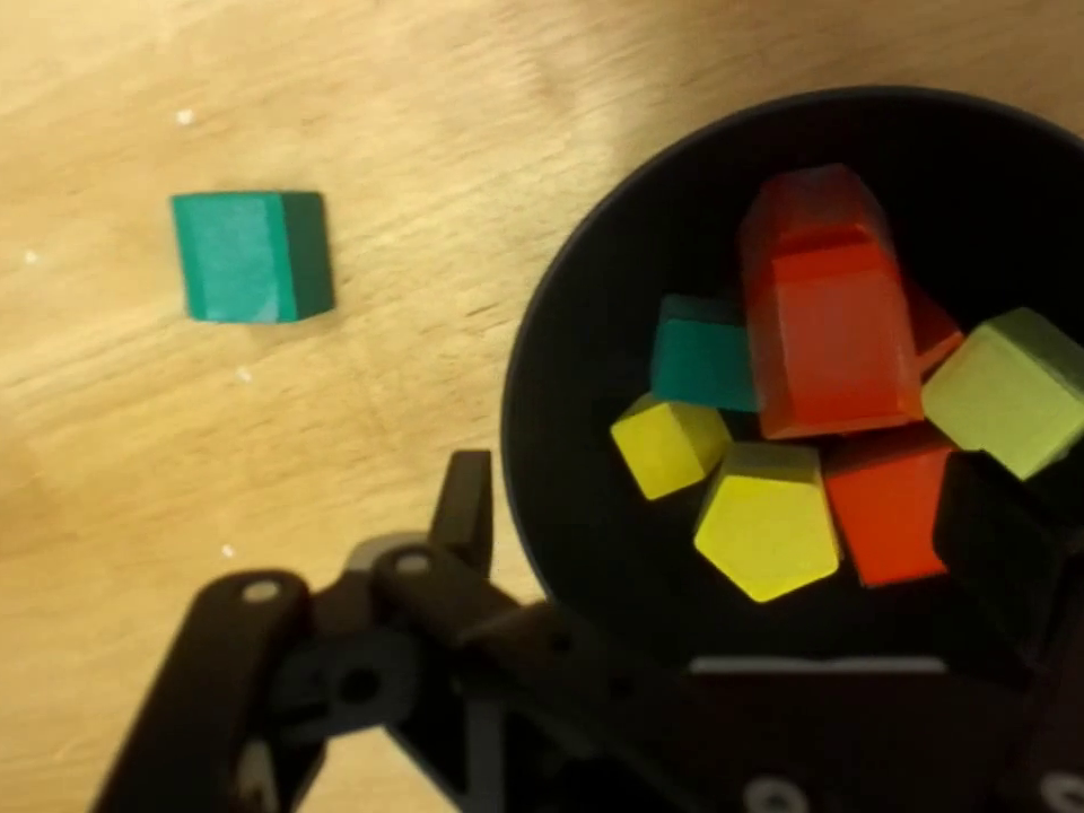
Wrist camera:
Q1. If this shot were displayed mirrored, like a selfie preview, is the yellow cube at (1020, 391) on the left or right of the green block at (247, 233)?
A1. left

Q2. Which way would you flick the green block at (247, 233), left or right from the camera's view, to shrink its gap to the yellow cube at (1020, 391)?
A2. right

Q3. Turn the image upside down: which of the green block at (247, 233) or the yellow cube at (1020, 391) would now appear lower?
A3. the green block

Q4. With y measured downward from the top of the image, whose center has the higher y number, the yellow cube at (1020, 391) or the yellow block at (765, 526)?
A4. the yellow block

